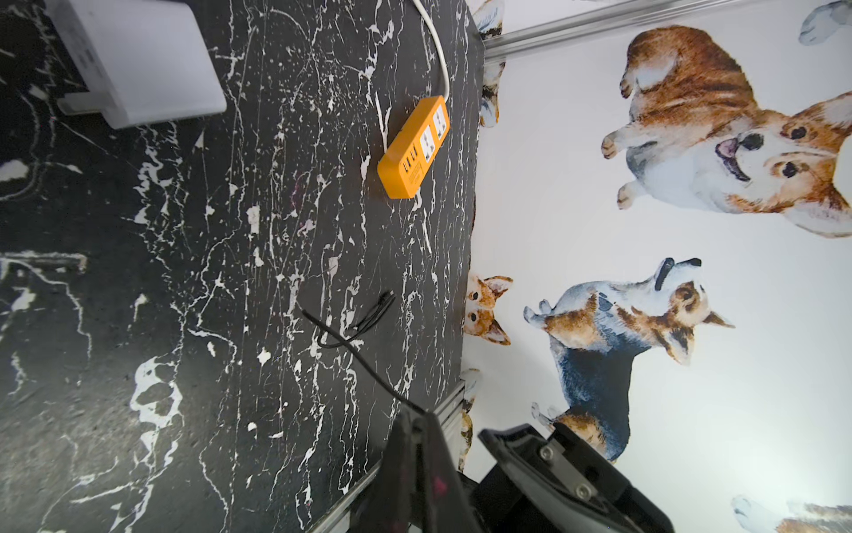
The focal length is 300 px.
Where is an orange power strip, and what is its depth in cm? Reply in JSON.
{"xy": [409, 156], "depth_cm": 35.5}
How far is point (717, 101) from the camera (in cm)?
51.8
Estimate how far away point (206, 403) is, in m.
0.207
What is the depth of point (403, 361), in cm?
44.4
